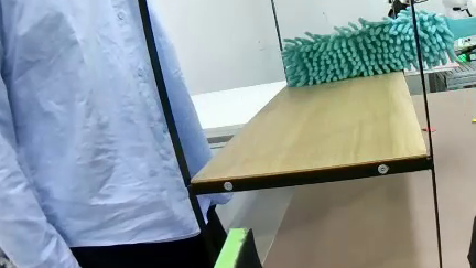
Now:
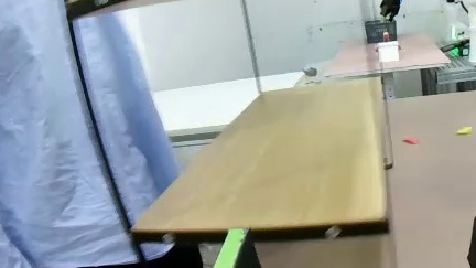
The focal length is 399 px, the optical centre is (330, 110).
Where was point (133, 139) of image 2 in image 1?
[167, 126]
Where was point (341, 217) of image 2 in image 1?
[388, 157]
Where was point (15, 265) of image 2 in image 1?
[51, 240]
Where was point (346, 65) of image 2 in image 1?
hidden
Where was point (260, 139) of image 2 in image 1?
[299, 112]
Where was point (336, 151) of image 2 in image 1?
[373, 116]
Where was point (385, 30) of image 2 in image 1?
hidden
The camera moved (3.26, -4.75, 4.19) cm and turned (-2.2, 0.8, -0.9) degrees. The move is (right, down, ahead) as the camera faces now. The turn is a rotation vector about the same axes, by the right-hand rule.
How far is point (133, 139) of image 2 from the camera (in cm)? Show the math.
Match in image 1: (167, 126)
Lens distortion: too large to triangulate
Estimated depth ≈ 57.0 cm
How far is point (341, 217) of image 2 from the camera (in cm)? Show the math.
Match in image 1: (388, 157)
Lens distortion: small
Without the rotation = (388, 157) rotated by (2.2, -0.8, 0.9) degrees = (381, 142)
Parallax in y = 142 − 217 = -75 px
Pixels from centre = 142 − 110 = 32 px
Depth = (focal length × move down − pixels from centre × move ahead) / parallax = (399 × (-4.75) − 32 × 4.19) / (-75) = (-1895.25 − 134.08) / (-75) = -2029.33 / (-75) = 27.1 cm
